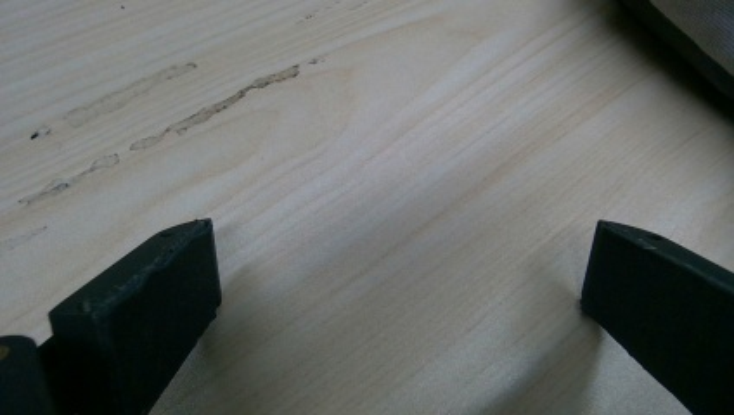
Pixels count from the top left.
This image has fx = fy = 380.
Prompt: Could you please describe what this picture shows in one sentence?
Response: Two dark gripper fingers are held open above a pale, marked wooden-looking surface, with part of a dark-edged grey object in the top right corner.

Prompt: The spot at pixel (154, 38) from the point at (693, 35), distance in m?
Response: 0.194 meters

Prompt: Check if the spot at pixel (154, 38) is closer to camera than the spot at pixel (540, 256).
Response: nope

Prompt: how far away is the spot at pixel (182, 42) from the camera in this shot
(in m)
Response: 0.144 meters

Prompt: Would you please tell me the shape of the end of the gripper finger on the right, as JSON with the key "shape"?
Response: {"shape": "blocky with a slanted top edge"}

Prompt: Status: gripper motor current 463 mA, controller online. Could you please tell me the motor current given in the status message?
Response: The motor current is given as 463 mA.

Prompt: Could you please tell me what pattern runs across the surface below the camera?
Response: It has a streaky wood-grain pattern.

